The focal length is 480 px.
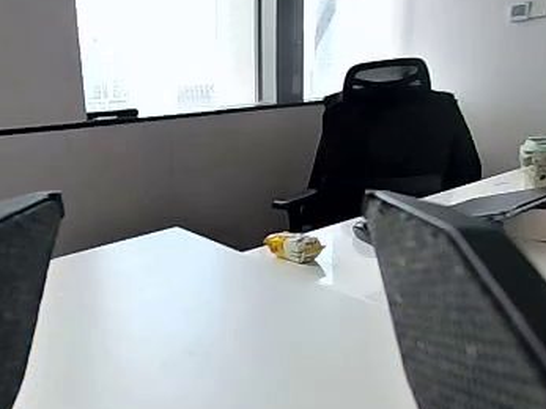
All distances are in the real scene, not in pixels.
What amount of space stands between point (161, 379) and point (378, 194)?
0.494m

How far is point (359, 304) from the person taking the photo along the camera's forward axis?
68.7 centimetres

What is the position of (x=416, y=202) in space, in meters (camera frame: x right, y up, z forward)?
(0.025, 0.001, 0.087)

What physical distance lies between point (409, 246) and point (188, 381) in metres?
0.491

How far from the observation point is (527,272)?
68 millimetres

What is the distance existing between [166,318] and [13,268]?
2.000 feet

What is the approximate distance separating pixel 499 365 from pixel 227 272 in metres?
0.760

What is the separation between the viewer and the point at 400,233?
87 millimetres

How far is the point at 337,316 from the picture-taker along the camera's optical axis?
65.4 cm

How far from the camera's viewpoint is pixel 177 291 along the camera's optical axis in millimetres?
744

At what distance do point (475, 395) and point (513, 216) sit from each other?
3.057ft

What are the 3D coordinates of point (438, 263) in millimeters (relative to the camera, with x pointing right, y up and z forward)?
(25, -9, 76)

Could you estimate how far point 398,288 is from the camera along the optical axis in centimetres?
8.8

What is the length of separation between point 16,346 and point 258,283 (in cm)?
69.5

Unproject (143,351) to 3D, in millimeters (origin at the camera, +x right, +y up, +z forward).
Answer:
(-157, -179, 580)

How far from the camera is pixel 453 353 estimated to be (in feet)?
0.238

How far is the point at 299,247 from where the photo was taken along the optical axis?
838 millimetres

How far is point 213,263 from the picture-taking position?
85.1 cm
